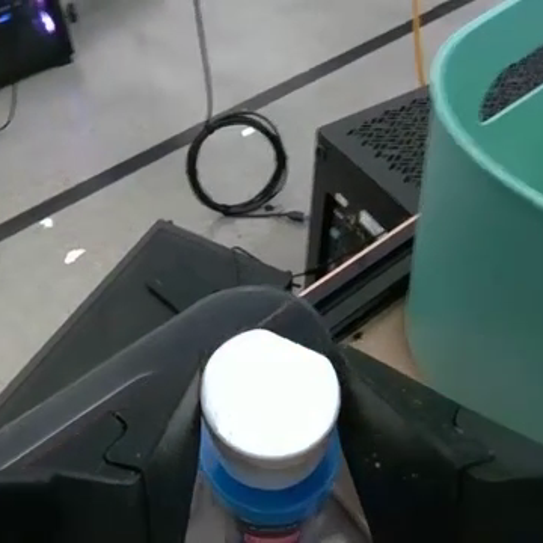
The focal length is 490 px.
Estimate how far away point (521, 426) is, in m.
0.154
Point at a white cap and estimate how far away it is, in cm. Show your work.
Pixel: (270, 386)
Opposite edges: (235, 477), (295, 342)
Size in the image = √((295 − 235)² + (477 − 342)²) = 148 px
Real size ≈ 2.9 cm
Depth = focal length × real size / size in the image = 490 × 2.9 / 148 = 9.6 cm
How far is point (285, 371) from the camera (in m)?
0.096
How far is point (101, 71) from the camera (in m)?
1.979
